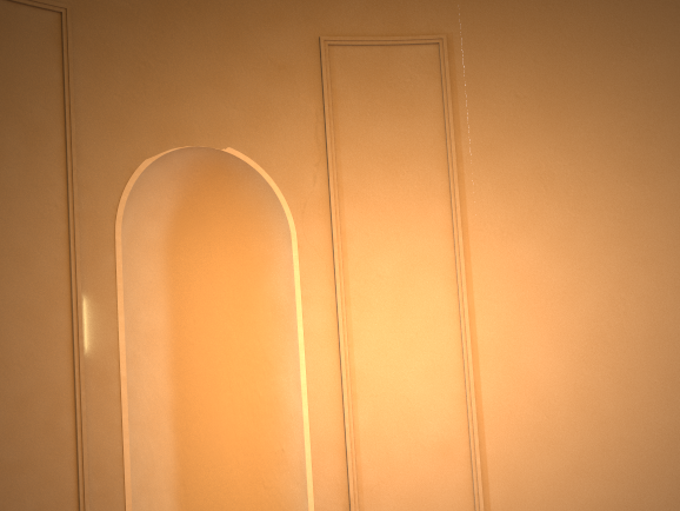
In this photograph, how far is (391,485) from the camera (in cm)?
538

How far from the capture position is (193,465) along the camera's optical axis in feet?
18.3

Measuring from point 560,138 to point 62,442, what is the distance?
305 cm

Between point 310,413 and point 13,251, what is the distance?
5.45 ft

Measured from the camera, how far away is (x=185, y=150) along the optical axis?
5518 mm

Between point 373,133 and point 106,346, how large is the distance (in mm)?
1863

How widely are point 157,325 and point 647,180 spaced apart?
108 inches

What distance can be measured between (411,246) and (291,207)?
678 mm

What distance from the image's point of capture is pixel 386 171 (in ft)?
18.9

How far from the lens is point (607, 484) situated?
5.33 m

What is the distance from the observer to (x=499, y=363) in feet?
18.2

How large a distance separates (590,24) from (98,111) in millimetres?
2680

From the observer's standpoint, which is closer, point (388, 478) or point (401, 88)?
point (388, 478)

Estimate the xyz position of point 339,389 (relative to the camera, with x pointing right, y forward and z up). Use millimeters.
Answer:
(-3, 5443, -701)

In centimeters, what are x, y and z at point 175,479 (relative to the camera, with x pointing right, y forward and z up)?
(-88, 551, -119)

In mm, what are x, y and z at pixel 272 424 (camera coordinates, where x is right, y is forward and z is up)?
(-366, 5583, -910)

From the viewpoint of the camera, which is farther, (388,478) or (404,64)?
(404,64)

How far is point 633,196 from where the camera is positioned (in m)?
5.59

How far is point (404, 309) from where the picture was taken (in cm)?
559

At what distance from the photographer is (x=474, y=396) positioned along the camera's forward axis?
5.48 metres
